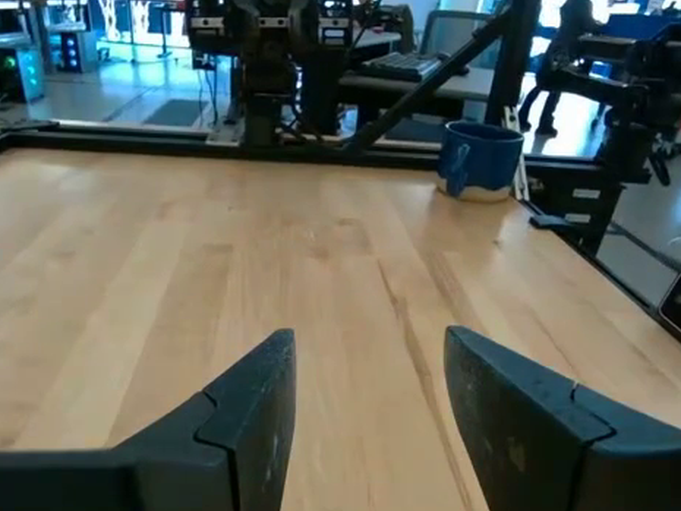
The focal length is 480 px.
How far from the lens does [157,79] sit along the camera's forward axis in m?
4.376

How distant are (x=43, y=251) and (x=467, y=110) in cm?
87.1

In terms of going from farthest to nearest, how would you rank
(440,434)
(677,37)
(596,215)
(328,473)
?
1. (596,215)
2. (677,37)
3. (440,434)
4. (328,473)

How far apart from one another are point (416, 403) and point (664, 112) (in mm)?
667

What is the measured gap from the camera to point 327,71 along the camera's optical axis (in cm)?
111.2

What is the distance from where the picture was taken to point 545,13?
70.2 cm

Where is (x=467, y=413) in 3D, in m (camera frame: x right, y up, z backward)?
(0.025, -0.031, -0.093)

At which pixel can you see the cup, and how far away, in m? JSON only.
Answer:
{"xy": [482, 154], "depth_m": 0.607}

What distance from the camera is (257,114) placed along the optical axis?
0.701m

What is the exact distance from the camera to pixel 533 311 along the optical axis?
40.7 centimetres

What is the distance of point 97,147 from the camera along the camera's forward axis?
69.2 centimetres

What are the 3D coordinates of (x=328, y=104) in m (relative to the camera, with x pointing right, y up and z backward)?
(-0.029, 0.362, -1.143)

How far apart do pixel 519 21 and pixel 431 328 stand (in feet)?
1.720

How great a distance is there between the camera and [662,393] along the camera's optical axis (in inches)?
12.66

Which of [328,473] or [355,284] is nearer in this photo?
[328,473]

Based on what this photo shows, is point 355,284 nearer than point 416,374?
No

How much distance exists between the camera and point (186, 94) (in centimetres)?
389.2

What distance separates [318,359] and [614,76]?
77.8 cm
